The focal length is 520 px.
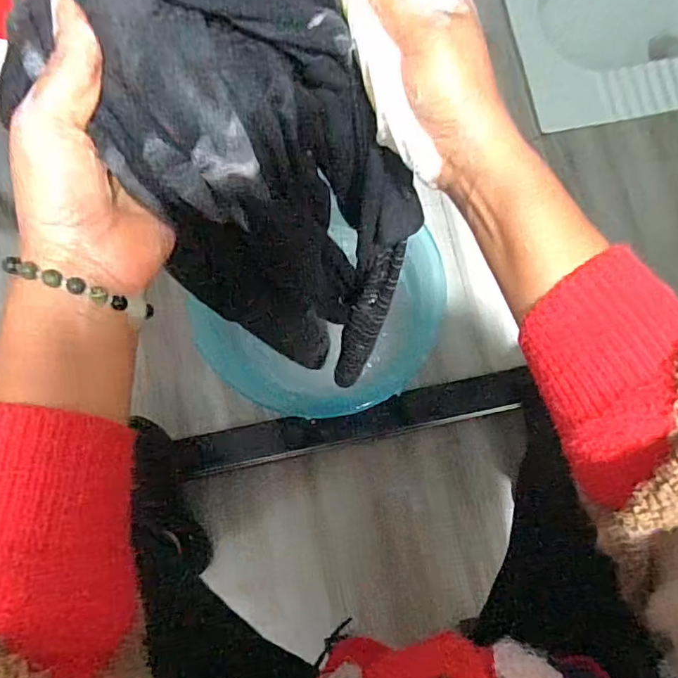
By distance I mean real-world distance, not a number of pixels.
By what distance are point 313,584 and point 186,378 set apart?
1.221 feet

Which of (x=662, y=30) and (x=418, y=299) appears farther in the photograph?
(x=662, y=30)

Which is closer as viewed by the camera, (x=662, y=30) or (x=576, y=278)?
(x=576, y=278)

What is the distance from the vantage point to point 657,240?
85.5cm

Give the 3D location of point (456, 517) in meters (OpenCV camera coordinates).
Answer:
(0.178, 0.274, 0.740)

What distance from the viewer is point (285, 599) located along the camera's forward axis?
2.341ft

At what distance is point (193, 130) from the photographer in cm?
27.2

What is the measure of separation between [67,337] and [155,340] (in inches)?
22.63

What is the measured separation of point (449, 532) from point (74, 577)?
61.6 centimetres

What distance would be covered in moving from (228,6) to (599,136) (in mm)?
865

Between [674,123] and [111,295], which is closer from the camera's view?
[111,295]

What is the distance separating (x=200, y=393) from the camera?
2.737 feet

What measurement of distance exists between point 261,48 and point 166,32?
0.044m

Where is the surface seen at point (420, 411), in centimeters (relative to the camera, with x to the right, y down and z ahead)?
(12.7, 11.7, 78.1)

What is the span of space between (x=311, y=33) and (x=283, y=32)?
0.014m

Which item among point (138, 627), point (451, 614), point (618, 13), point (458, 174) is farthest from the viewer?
point (618, 13)

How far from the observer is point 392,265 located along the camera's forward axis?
424 mm

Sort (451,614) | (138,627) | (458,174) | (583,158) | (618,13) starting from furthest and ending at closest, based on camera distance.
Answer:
(618,13)
(583,158)
(451,614)
(458,174)
(138,627)

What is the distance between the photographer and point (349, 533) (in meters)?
0.749

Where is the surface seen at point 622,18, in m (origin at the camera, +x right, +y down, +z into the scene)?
(0.565, -0.619, 1.098)

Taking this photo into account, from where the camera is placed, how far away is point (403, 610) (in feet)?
2.314

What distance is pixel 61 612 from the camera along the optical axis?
8.47 inches

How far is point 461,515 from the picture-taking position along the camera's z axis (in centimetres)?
73.9
